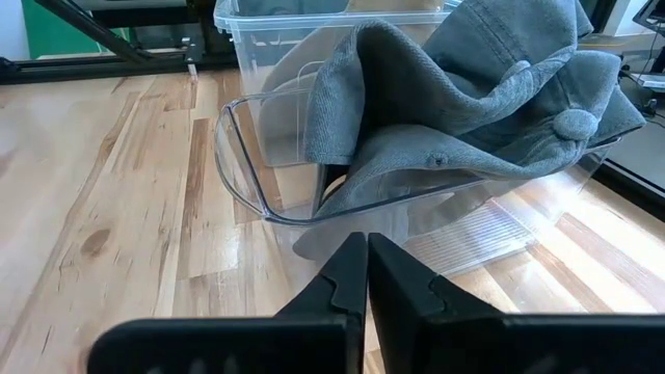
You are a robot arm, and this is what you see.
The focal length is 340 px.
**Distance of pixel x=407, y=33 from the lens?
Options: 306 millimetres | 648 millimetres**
306 millimetres

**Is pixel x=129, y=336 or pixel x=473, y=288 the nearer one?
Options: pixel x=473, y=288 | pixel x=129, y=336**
pixel x=129, y=336

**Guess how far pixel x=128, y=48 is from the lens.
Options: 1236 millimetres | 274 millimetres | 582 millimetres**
582 millimetres

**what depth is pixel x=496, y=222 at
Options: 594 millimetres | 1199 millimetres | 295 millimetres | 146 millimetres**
295 millimetres

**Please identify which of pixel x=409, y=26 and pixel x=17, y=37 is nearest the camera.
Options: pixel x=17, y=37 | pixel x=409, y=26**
pixel x=409, y=26

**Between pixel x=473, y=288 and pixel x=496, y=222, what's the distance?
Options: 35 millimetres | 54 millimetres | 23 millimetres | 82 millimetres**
82 millimetres

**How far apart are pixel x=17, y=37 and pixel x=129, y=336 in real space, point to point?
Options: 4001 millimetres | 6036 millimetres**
4001 millimetres

